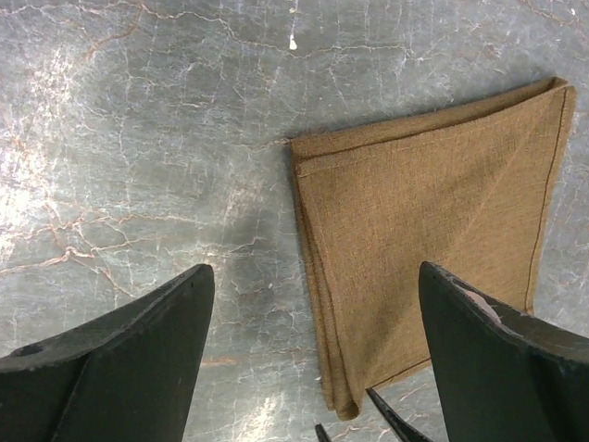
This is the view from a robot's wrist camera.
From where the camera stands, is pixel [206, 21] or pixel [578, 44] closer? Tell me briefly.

That would be pixel [206, 21].

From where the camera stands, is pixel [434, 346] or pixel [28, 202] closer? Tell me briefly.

That would be pixel [434, 346].

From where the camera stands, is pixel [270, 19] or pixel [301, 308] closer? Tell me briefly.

That would be pixel [270, 19].

